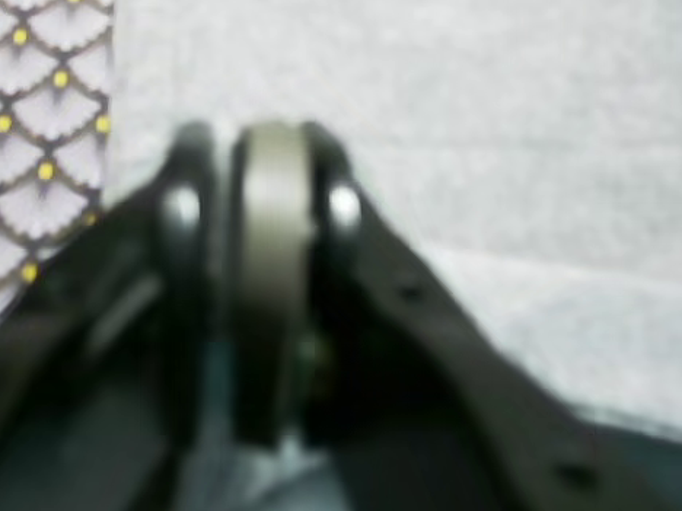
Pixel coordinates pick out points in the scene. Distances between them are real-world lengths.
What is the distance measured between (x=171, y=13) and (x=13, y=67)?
0.067 m

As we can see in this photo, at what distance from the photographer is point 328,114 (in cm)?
30.7

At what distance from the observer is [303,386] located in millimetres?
103

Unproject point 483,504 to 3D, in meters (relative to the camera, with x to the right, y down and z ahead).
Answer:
(0.011, 0.021, 0.069)

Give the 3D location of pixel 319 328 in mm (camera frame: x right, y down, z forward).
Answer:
(-3, 9, 102)

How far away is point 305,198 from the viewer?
0.100m

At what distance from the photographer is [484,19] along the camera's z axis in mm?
332

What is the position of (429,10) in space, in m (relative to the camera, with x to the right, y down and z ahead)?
(0.035, -0.101, 0.330)

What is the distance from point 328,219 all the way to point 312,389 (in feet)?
0.073

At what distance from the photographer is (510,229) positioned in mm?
299

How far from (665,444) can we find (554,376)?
0.041 meters

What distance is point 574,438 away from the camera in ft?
0.235

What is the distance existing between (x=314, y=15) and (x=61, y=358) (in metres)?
0.271

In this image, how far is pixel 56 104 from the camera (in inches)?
11.57

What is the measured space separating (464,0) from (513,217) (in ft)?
0.322

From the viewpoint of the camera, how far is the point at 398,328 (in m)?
0.084

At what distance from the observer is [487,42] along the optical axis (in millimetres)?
328
